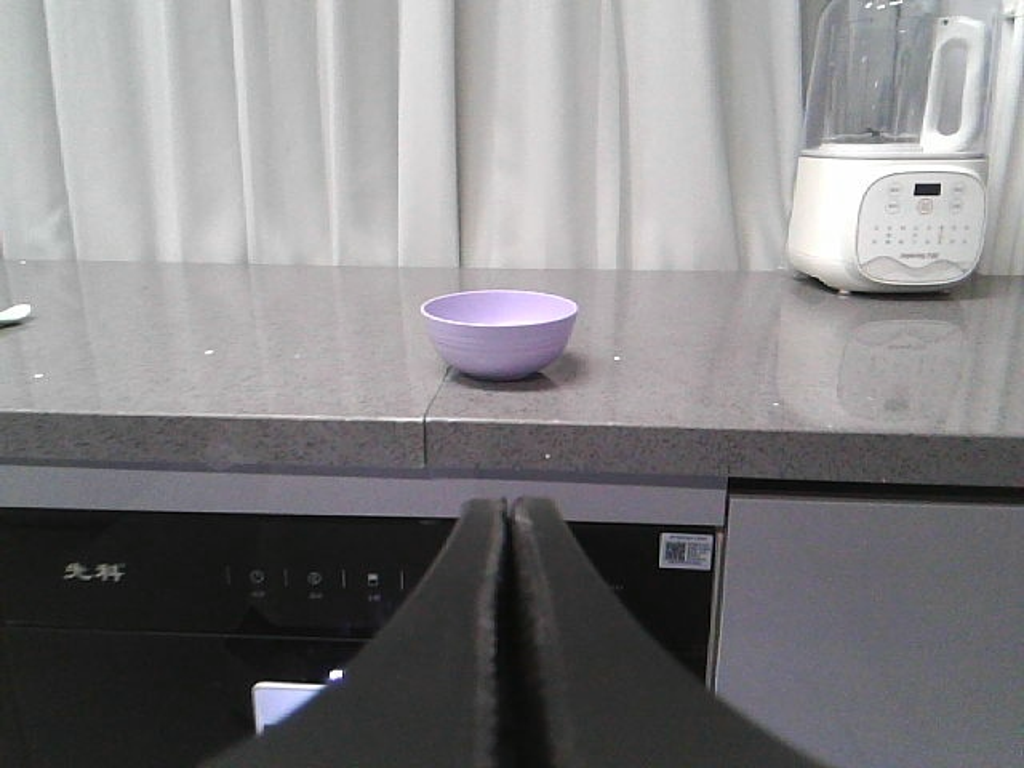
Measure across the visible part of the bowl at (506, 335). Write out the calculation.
Physical size ≈ 11.4 cm
Endpoints: (429, 335), (568, 335)
Size in the image = 568 − 429 = 139 px
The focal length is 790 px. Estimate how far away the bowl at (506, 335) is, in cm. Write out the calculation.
Distance from the camera = focal length × physical size ÷ size in the image = 790 × 11.4 ÷ 139 = 64.8 cm
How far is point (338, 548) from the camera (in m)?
0.634
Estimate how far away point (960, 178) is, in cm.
91.5
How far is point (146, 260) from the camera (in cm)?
125.0
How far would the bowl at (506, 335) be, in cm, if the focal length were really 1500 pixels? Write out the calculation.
Distance from the camera = focal length × physical size ÷ size in the image = 1500 × 11.4 ÷ 139 = 123.0 cm
